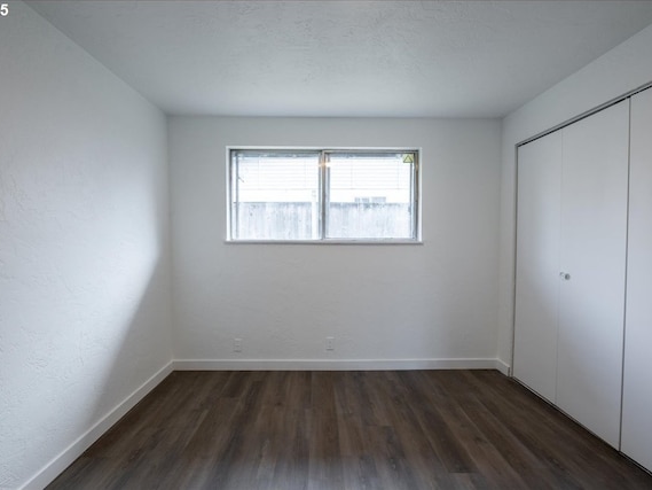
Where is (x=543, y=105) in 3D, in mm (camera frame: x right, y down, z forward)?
(1712, -1100, 2316)

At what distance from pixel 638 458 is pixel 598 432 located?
233mm

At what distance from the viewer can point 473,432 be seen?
77.0 inches

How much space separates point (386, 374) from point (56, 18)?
336 centimetres

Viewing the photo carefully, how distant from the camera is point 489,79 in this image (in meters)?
2.12

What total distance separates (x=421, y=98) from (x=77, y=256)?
8.75 ft

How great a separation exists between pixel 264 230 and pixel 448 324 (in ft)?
6.71

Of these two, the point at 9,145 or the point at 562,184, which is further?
the point at 562,184

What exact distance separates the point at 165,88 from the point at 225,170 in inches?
30.8

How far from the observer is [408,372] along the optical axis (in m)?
2.81

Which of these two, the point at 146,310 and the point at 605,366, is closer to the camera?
the point at 605,366

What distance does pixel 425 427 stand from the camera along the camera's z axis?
2.00m

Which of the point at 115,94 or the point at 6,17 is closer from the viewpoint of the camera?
the point at 6,17

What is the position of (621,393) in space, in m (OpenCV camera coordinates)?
(1.75, 0.88, 1.75)

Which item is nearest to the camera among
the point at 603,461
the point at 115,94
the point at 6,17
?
the point at 6,17

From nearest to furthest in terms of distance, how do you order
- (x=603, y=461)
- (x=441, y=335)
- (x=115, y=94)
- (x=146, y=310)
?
1. (x=603, y=461)
2. (x=115, y=94)
3. (x=146, y=310)
4. (x=441, y=335)

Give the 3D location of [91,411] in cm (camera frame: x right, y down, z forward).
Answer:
(-147, 104, 180)

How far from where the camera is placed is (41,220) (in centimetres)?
148

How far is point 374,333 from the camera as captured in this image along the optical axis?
2.84 metres

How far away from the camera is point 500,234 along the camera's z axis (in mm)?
2869

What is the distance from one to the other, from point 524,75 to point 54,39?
115 inches

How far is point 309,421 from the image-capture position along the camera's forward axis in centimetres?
204

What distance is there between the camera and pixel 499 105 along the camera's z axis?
8.33ft
